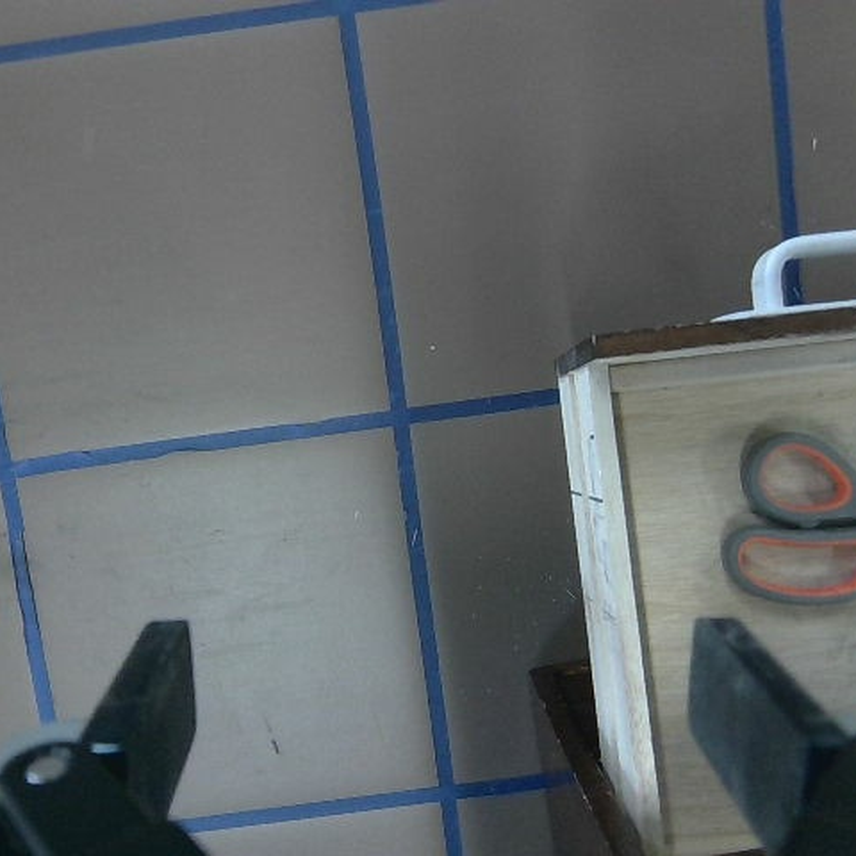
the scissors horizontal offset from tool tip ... right by 203mm
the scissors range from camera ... 387mm
